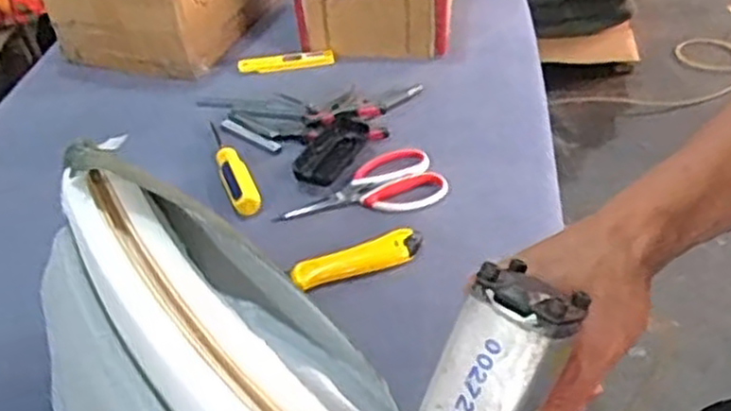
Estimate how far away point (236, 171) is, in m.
0.89
